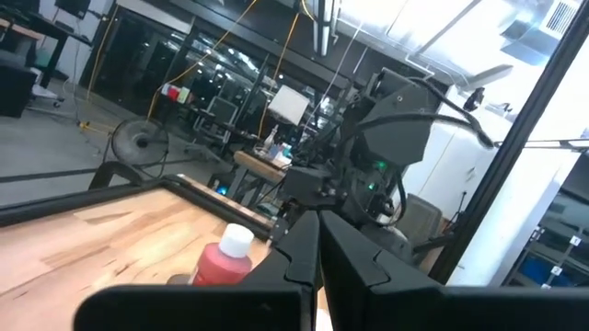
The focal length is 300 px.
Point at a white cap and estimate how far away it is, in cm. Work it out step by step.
Location: (237, 235)
Edges: (230, 255), (242, 226)
Size in pixels = √((242 − 230)² + (255 − 226)²) = 31 px
Physical size ≈ 2.8 cm
Depth = focal length × physical size / size in pixels = 300 × 2.8 / 31 = 27.1 cm
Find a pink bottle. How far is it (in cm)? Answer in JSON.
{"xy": [224, 266], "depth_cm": 25.8}
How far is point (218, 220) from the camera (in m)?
0.74
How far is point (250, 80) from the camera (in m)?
3.86
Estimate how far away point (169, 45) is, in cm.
394.7
